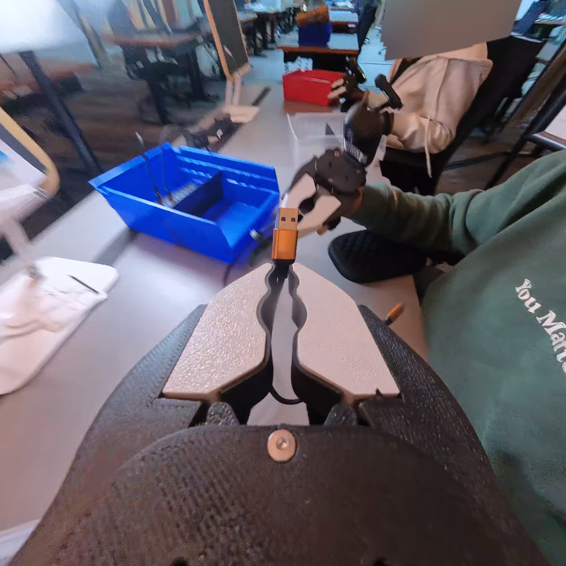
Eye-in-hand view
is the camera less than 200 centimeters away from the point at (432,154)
yes

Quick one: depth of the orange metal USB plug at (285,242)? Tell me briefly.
Roughly 13.1 centimeters.

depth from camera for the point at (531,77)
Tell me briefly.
About 276.1 centimeters.

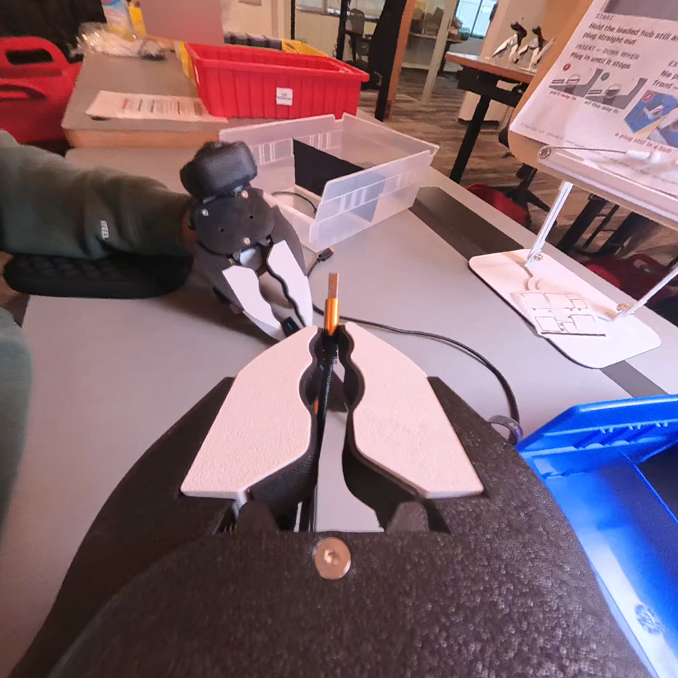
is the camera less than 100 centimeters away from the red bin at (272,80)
yes

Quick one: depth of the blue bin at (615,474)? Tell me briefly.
Roughly 26.4 centimeters.

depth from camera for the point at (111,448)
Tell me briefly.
About 22.4 centimeters.

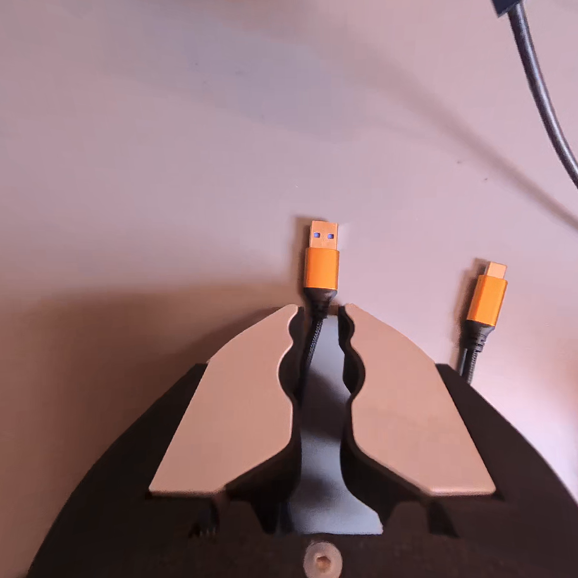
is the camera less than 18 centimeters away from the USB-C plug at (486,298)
yes

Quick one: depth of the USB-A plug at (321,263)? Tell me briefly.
Roughly 14.2 centimeters.

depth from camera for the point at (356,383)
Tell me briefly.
About 8.8 centimeters.

